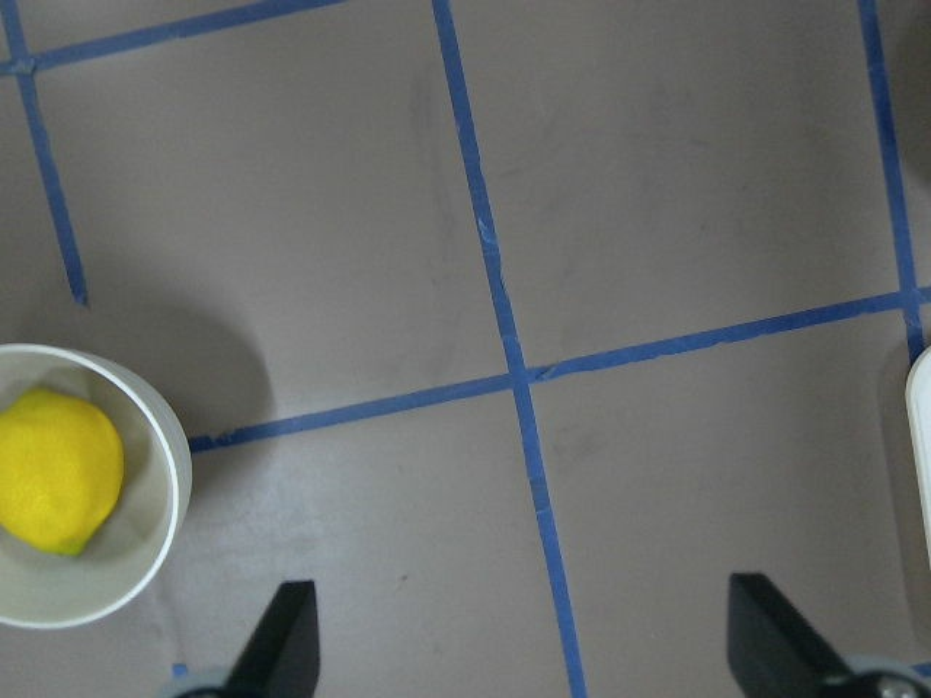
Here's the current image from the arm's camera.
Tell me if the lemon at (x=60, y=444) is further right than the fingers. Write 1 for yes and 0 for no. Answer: 0
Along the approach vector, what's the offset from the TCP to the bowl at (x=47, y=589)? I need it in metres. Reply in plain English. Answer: Only counting the approach direction, the bowl at (x=47, y=589) is forward of the fingertip plane by 0.201 metres.
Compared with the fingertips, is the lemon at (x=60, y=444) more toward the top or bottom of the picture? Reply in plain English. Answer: The lemon at (x=60, y=444) is closer to the top edge than the fingertips.
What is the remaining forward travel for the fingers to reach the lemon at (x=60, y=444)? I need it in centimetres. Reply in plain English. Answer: Ignoring sideways offset, the lemon at (x=60, y=444) is ahead of the fingertips along the tool axis by 19.7 centimetres.
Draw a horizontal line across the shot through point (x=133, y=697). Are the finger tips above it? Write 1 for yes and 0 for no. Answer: 1.
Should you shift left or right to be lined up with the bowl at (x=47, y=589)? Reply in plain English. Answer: Relative to the gripper, the bowl at (x=47, y=589) is on the left.
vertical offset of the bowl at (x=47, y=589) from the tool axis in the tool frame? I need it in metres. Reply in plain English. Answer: In the end effector's frame, the vertical correction needed to align with the bowl at (x=47, y=589) is 0.098 metres down.
